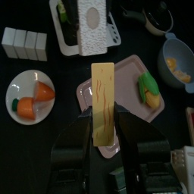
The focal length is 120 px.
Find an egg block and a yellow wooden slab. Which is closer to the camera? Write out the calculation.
Egg block: pixel (92, 29), depth ≈ 16.7 cm
Yellow wooden slab: pixel (102, 102), depth ≈ 12.8 cm
Compare the depths: 12.8 < 16.7
Closer to the camera: yellow wooden slab
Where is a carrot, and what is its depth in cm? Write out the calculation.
Pixel: (32, 102)
Opposite edges: (12, 108), (33, 108)
Size in the image = 33 - 12 = 21 px
Physical size ≈ 4.6 cm
Distance from the camera = focal length × physical size / size in the image = 120 × 4.6 / 21 = 26.3 cm
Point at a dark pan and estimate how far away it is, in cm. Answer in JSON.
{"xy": [155, 16], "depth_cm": 44.6}
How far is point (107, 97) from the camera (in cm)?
12.7
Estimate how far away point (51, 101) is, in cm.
28.8
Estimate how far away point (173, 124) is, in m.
0.360
